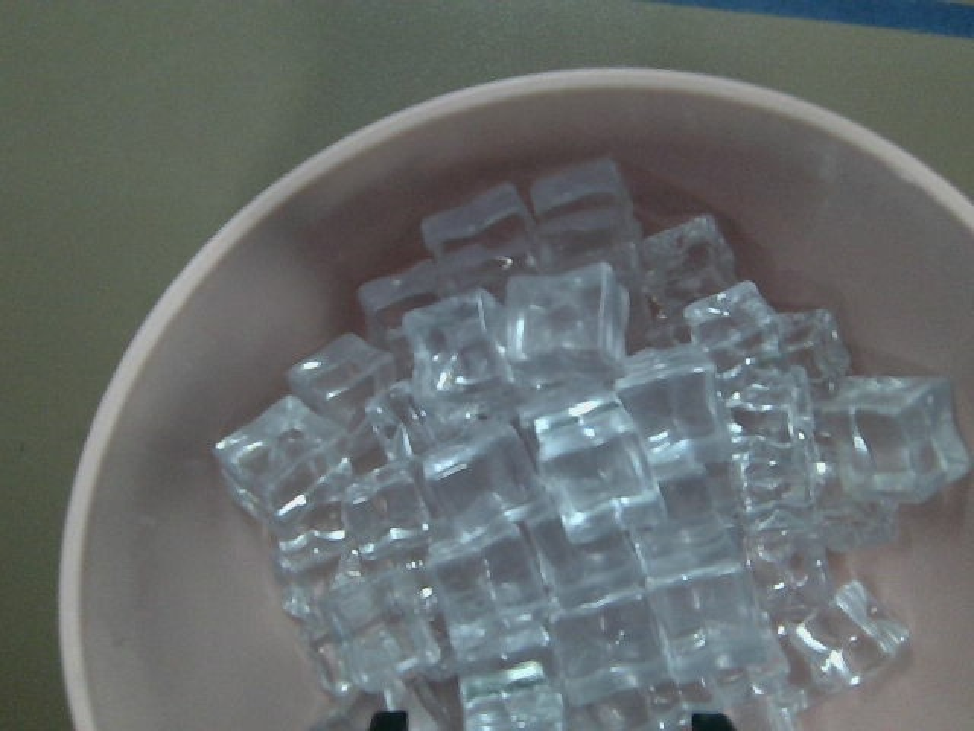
### narrower than 2 in, the ice at x=566, y=319?
yes

### Find the distance between the round pink bowl at x=177, y=638 and the ice at x=566, y=319. Answer in inches. A rough figure will do.
4

### I want to know how far the ice at x=566, y=319 is from the camera. Answer in inches. A rough figure will do.
6

### distance from camera to the round pink bowl at x=177, y=638 in inches? A rough figure will do.
6

